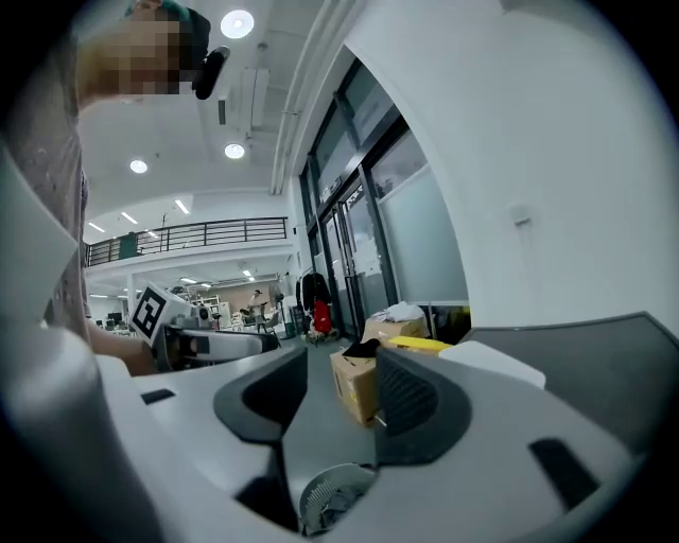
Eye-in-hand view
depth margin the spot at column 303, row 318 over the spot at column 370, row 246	1.58m.
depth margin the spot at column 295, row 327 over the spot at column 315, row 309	1.15m.
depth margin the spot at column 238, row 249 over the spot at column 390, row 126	2.91m.
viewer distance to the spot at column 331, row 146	2.78m.
